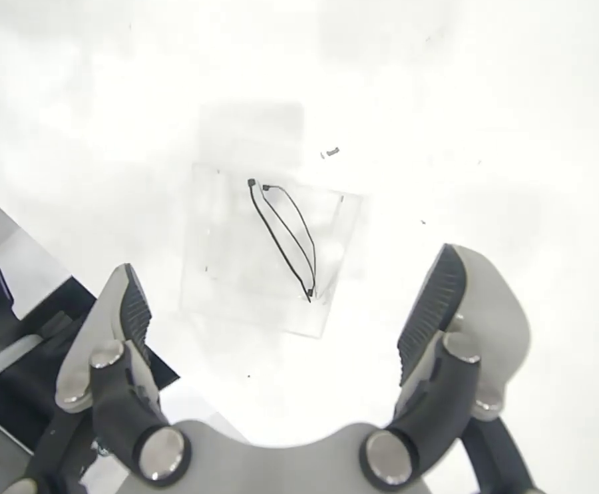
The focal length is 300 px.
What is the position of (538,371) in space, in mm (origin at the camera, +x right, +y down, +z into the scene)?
(179, 95, 240)

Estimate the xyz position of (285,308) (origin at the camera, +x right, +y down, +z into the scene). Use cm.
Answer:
(-1.2, 4.7, 22.6)

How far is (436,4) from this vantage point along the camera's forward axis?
0.166 metres

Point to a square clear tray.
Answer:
(225,288)

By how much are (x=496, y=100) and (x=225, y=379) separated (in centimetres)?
27.3

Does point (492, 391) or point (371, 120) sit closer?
point (492, 391)

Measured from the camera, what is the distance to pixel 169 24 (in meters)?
0.167

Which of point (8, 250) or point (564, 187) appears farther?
point (8, 250)

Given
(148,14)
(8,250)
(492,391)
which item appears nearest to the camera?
(492,391)

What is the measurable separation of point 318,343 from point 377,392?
6.7cm

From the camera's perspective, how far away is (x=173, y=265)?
8.50 inches

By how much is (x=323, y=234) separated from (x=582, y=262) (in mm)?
172

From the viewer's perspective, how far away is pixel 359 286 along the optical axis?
22.0 cm

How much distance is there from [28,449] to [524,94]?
34.02 inches

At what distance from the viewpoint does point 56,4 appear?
0.163 meters

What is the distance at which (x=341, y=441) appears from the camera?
0.060 metres

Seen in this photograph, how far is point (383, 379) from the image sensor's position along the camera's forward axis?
0.805ft

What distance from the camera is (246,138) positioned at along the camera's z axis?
18.7 cm
